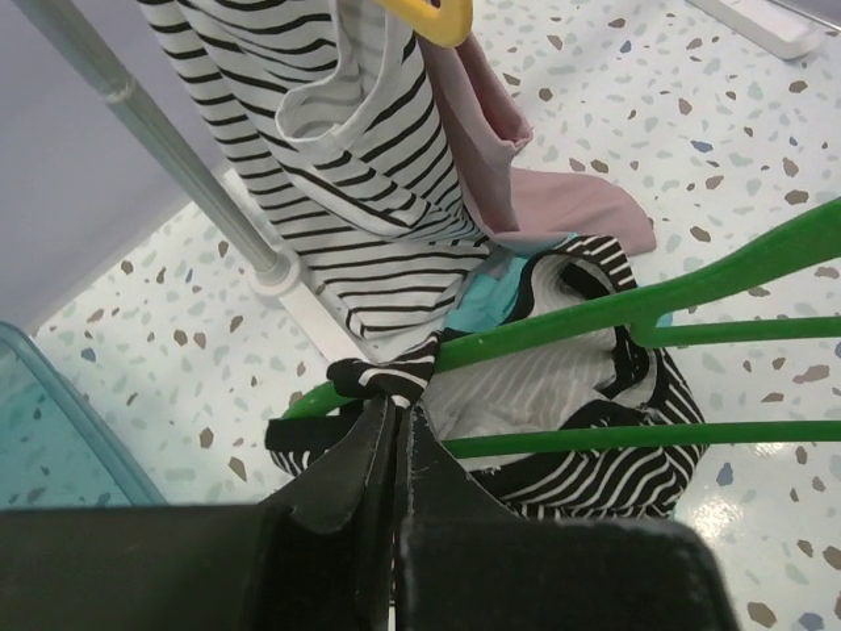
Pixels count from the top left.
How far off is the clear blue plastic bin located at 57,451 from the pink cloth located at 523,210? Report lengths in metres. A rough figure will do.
Around 0.51 metres.
